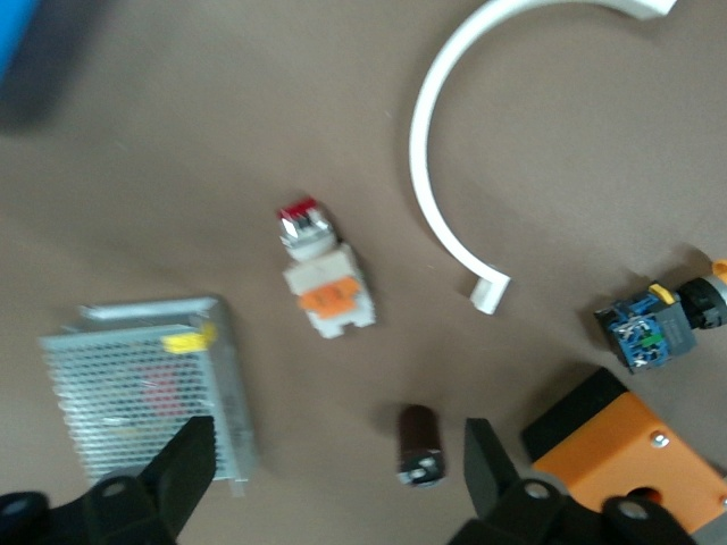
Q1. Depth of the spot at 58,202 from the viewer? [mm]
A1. Roughly 272 mm

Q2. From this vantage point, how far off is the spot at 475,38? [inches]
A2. Roughly 9.1 in

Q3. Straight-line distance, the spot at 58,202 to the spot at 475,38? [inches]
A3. Roughly 10.5 in

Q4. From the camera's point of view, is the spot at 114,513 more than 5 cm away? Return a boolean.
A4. True

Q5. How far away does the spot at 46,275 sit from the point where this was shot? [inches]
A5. Roughly 11.3 in

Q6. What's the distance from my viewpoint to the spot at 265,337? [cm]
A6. Roughly 28.9 cm

